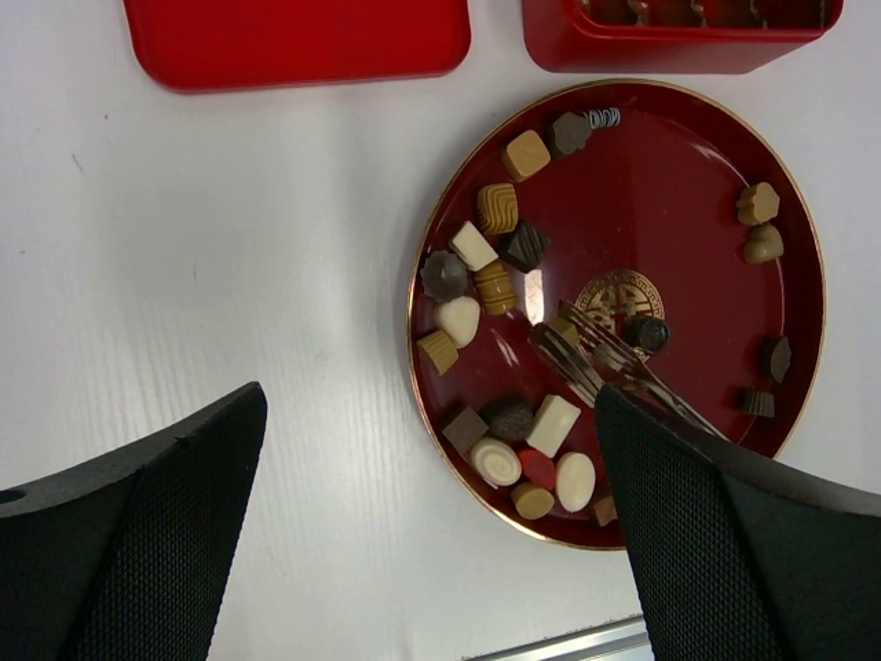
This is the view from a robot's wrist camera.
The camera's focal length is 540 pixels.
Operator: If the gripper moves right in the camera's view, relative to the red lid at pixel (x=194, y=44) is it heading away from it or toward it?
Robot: Away from it
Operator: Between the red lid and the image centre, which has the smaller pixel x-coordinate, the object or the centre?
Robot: The object
